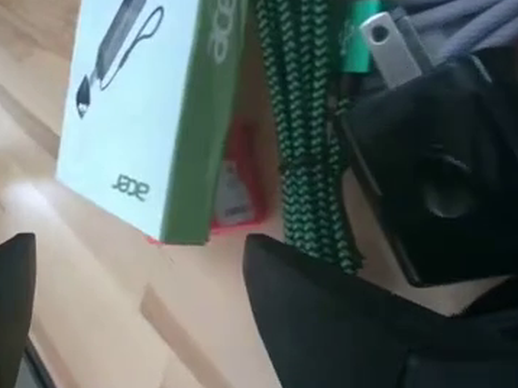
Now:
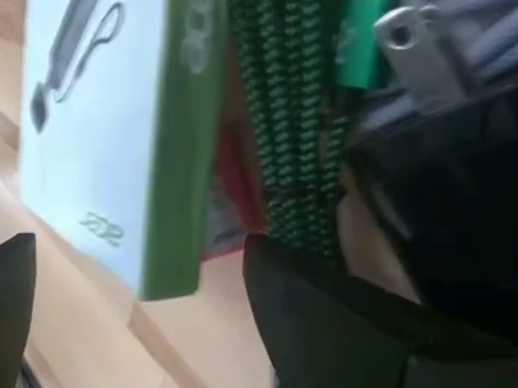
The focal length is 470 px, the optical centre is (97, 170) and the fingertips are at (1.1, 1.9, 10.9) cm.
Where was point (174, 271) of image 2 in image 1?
[189, 221]
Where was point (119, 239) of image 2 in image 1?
[146, 194]
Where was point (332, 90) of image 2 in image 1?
[337, 76]
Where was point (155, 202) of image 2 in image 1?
[180, 161]
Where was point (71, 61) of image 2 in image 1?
[117, 54]
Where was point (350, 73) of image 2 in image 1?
[352, 60]
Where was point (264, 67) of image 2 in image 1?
[282, 55]
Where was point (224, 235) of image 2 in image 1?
[235, 210]
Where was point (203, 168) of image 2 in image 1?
[219, 140]
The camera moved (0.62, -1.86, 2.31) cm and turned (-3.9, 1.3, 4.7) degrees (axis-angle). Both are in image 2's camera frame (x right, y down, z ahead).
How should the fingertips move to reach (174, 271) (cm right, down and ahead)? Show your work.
Same point in image 1: (189, 221)
Lens distortion: small
Without the rotation = (189, 221) rotated by (3.9, -1.3, -4.7) degrees = (180, 182)
Parallax in y = 182 - 271 = -89 px
Pixels from centre = 182 - 170 = 12 px
Depth = (focal length × move down - pixels from centre × move ahead) / parallax = (470 × (-1.86) - 12 × 2.31) / (-89) = (-874.2 - 27.72) / (-89) = -901.92 / (-89) = 10.1 cm
Right of the camera = (x - centre x) × depth / focal length = (174 - 97) × 10.1 / 470 = 1.7 cm
Down from the camera = (y - centre y) × depth / focal length = (271 - 170) × 10.1 / 470 = 2.2 cm
From the fingertips = (right, down, depth) - fingertips = (1.7, 2.2, 10.1) - (1.1, 1.9, 10.9) = (0.6, 0.3, -0.8) cm
If I closed now, would that point be between the fingertips? yes
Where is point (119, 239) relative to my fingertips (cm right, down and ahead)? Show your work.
Same point in image 1: (146, 194)
Lens distortion: small
Without the rotation = (146, 194) rotated by (3.9, -1.3, -4.7) degrees = (136, 158)
Parallax in y = 158 - 239 = -81 px
Pixels from centre = 158 - 170 = -12 px
Depth = (focal length × move down - pixels from centre × move ahead) / parallax = (470 × (-1.86) - (-12) × 2.31) / (-81) = (-874.2 - (-27.72)) / (-81) = -846.48 / (-81) = 10.5 cm
Right of the camera = (x - centre x) × depth / focal length = (119 - 97) × 10.5 / 470 = 0.5 cm
Down from the camera = (y - centre y) × depth / focal length = (239 - 170) × 10.5 / 470 = 1.5 cm
From the fingertips = (right, down, depth) - fingertips = (0.5, 1.5, 10.5) - (1.1, 1.9, 10.9) = (-0.6, -0.4, -0.4) cm
If I closed now, would that point be between the fingertips? yes
